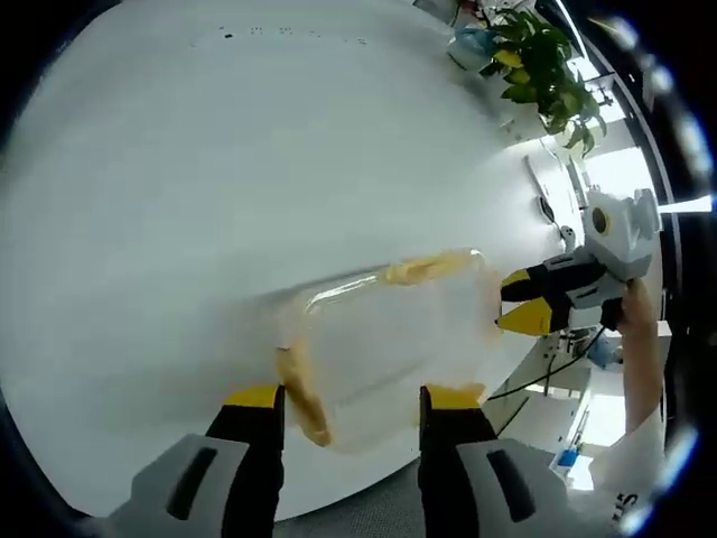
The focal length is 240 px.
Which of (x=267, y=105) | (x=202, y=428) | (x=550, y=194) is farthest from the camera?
(x=550, y=194)

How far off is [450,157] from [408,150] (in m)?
0.086

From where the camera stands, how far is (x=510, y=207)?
364mm

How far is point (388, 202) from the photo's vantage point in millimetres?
228

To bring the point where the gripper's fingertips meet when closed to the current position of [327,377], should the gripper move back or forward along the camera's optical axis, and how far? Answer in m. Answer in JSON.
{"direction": "forward", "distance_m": 0.062}

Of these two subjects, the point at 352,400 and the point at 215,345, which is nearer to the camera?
the point at 215,345

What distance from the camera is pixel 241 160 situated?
0.165 meters

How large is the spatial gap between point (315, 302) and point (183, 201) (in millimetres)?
137

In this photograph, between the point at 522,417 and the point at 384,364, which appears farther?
the point at 522,417

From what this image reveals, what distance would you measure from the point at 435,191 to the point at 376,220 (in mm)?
101

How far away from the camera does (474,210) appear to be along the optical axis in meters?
0.300

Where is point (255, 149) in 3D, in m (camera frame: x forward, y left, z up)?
(0.171, 0.086, 0.110)

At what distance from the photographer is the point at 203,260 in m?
0.149

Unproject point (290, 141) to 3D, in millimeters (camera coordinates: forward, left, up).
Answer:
(186, 59, 123)

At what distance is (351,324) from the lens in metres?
0.200

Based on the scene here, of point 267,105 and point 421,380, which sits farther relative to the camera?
point 421,380

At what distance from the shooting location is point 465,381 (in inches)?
10.57

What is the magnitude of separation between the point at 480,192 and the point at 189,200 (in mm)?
371

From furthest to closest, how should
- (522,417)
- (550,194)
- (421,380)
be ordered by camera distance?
(522,417) → (550,194) → (421,380)

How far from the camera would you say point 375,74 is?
24.4 centimetres

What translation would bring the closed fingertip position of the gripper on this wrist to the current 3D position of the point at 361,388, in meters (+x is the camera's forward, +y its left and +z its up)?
(0.075, -0.008, -0.051)

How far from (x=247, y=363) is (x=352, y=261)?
12.1 centimetres

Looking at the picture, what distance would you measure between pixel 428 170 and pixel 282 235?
19.6 centimetres

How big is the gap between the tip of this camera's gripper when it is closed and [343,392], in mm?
85

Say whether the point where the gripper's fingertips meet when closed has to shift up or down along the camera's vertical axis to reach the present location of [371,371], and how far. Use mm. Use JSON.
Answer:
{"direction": "down", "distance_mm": 36}

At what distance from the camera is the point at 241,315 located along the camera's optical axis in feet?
0.526

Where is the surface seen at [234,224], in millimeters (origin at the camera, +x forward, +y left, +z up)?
(162, 92, 40)
